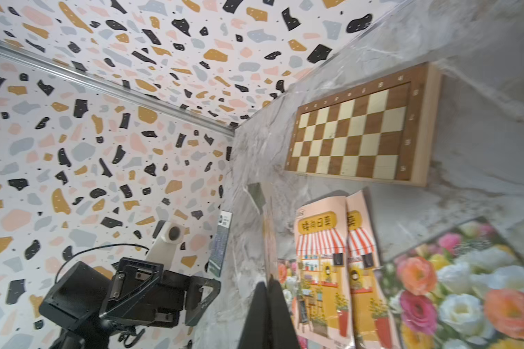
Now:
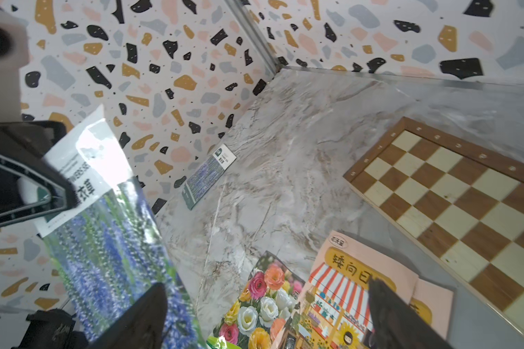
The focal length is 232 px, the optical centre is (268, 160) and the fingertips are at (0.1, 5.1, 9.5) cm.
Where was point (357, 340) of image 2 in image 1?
[331, 266]
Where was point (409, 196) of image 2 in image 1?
[315, 152]
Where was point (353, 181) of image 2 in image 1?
[290, 168]
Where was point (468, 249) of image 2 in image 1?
[349, 157]
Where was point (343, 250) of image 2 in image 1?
[304, 217]
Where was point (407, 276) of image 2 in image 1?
[339, 201]
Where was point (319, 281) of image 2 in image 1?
[301, 249]
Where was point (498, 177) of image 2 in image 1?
[346, 104]
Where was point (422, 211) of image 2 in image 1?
[324, 155]
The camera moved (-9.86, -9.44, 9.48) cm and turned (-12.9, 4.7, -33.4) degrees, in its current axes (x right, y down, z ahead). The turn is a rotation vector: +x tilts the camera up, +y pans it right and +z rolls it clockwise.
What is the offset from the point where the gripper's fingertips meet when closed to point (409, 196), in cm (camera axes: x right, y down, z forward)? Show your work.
Match in image 1: (315, 152)
Lens distortion: small
Corrected for the turn = (315, 152) rotated by (12.9, -4.7, 33.4) degrees = (309, 124)
Shift in x = 309 − 409 = -100 px
Pixels from centre = 309 − 268 = 41 px
Depth = (focal length × move right − pixels from centre × move ahead) / shift = (232 × (-9.86) − 41 × 9.48) / (-100) = (-2287.52 − 388.68) / (-100) = -2676.2 / (-100) = 26.8 cm
Right of the camera ≈ 16.3 cm
Down from the camera ≈ 3.8 cm
From the fingertips = (right, down, depth) − fingertips = (16.3, 3.8, 26.8) − (0.1, 5.1, 9.5) = (16.2, -1.3, 17.3) cm
Between the fingers? no
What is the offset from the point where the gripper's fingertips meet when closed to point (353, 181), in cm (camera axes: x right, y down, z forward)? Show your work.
Match in image 1: (290, 168)
Lens distortion: small
Corrected for the turn = (290, 168) rotated by (12.9, -4.7, 33.4) degrees = (279, 124)
Shift in x = 279 − 353 = -74 px
Pixels from centre = 279 − 268 = 11 px
Depth = (focal length × move right − pixels from centre × move ahead) / shift = (232 × (-9.86) − 11 × 9.48) / (-74) = (-2287.52 − 104.28) / (-74) = -2391.8 / (-74) = 32.3 cm
Right of the camera ≈ 11.9 cm
Down from the camera ≈ 2.7 cm
From the fingertips = (right, down, depth) − fingertips = (11.9, 2.7, 32.3) − (0.1, 5.1, 9.5) = (11.8, -2.4, 22.8) cm
Between the fingers? no
